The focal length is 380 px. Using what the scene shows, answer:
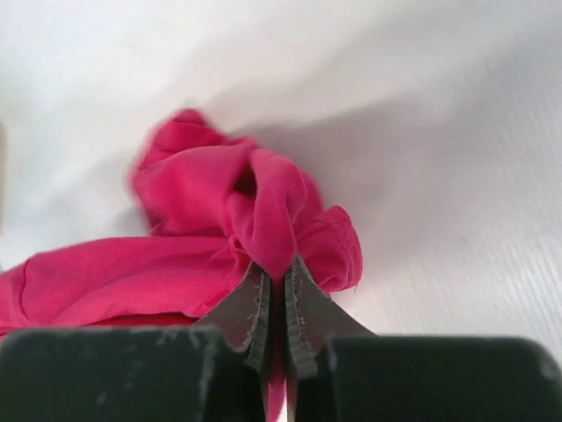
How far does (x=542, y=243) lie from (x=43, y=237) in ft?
1.79

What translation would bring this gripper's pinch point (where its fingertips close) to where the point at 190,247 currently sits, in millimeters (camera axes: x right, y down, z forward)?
(-49, 3, 64)

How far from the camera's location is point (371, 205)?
221 mm

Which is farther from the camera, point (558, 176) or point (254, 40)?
point (254, 40)

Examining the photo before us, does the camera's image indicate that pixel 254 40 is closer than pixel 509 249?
No

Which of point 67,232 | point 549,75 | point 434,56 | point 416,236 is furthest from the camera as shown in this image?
point 67,232

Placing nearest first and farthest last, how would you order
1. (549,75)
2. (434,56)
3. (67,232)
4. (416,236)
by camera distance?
(549,75), (434,56), (416,236), (67,232)

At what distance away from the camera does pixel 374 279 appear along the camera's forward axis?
9.27 inches

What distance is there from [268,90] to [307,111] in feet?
0.10

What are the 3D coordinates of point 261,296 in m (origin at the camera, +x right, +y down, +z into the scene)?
(-0.005, 0.022, 0.096)

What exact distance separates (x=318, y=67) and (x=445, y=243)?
12.0 centimetres

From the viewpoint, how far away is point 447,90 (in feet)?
0.59

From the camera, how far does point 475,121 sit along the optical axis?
17.8 cm

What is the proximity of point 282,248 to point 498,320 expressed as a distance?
0.479ft

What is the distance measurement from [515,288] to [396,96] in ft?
0.38

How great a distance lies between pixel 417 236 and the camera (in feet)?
0.69

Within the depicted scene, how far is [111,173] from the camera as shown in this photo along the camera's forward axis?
0.36 m

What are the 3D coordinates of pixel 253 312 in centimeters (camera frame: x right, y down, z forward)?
(-0.7, 2.3, 8.6)

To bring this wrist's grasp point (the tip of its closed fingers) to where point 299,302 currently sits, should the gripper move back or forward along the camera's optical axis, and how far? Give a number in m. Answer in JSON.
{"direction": "back", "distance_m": 0.058}

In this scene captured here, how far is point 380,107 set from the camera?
0.658 ft

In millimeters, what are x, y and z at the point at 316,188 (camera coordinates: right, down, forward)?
(21, -14, 235)

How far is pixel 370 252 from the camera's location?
232mm

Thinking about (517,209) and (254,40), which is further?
(254,40)

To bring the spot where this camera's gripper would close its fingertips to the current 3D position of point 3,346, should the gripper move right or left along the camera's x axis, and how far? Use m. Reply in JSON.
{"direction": "left", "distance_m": 0.022}

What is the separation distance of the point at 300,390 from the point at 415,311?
195 mm

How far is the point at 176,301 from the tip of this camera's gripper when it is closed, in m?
0.08

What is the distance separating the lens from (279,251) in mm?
124
